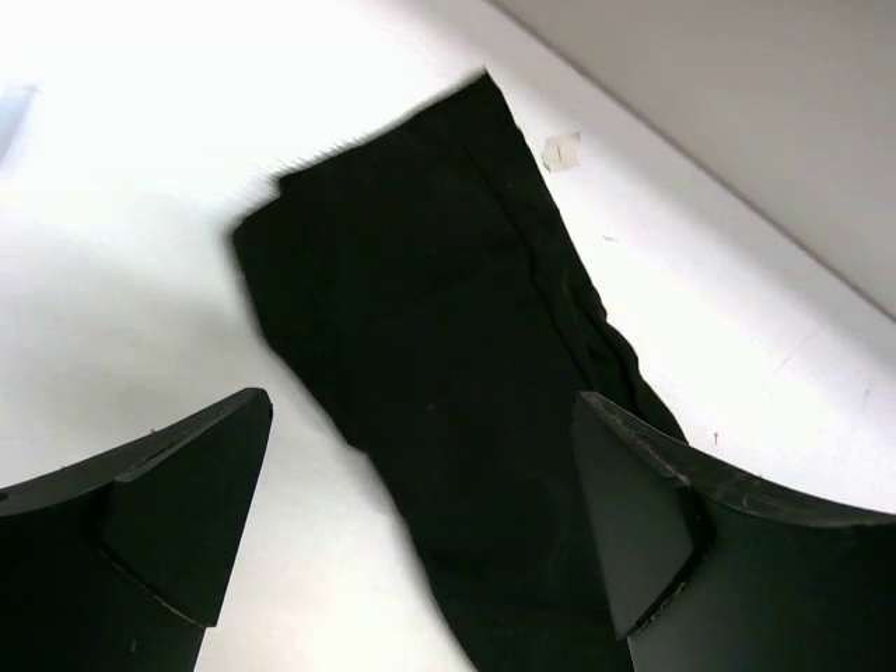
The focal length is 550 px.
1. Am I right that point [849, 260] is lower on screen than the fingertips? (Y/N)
N.
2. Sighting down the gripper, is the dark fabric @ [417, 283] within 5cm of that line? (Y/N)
N
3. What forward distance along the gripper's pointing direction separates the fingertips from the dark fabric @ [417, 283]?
Something like 0.162m.
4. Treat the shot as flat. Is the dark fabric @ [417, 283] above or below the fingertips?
The dark fabric @ [417, 283] appears above the fingertips in the shot.
